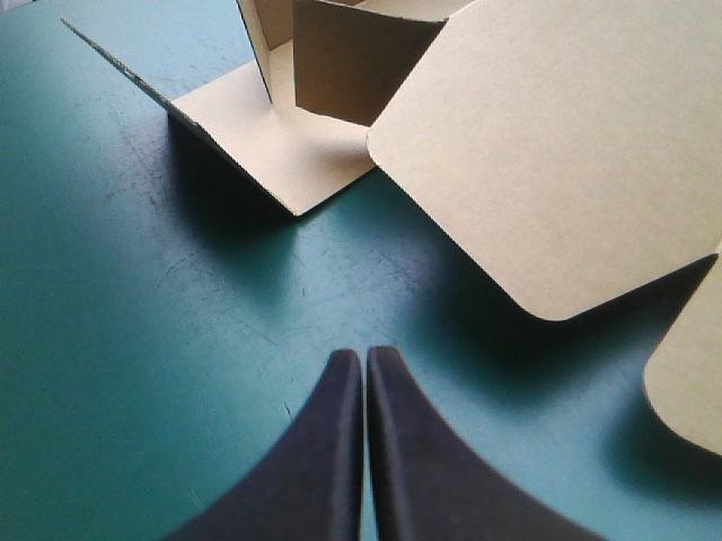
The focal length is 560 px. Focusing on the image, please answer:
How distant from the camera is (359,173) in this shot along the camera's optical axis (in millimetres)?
374

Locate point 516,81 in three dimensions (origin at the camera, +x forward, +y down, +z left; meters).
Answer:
(0.268, -0.077, -0.076)

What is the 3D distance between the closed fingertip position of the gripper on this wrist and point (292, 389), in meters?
0.164

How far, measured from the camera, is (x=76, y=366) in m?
0.295

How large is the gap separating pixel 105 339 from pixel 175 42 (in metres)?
0.308

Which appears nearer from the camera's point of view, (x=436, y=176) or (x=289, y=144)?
(x=436, y=176)

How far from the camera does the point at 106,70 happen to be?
0.482 metres

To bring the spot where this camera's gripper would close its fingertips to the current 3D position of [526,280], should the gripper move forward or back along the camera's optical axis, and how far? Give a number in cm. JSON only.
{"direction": "forward", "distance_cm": 12.5}

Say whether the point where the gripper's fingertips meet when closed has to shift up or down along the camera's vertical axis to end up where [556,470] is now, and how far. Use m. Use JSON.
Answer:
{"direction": "down", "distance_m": 0.067}

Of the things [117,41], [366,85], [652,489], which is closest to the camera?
[652,489]

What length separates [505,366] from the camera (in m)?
0.275

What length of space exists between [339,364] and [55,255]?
0.303 metres

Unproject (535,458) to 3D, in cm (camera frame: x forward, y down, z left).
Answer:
(24.5, 9.4, -7.8)

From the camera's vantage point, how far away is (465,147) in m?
0.269

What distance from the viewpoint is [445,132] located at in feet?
0.902

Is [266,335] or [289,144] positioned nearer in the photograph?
[266,335]

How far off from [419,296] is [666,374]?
12.1cm

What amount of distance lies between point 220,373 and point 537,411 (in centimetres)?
15.5

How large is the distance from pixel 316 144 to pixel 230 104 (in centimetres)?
9.0

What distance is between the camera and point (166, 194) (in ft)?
1.234

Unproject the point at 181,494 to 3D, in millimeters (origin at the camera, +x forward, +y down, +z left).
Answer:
(248, 111, 77)

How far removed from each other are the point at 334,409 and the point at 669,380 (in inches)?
8.64

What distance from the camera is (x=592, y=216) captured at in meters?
0.242

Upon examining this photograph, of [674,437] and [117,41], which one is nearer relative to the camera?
[674,437]

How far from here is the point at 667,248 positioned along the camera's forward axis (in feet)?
0.759

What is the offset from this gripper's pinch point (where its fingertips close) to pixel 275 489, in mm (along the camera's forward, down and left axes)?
(-51, -1, 12)

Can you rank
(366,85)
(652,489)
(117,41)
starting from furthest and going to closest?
(117,41) → (366,85) → (652,489)
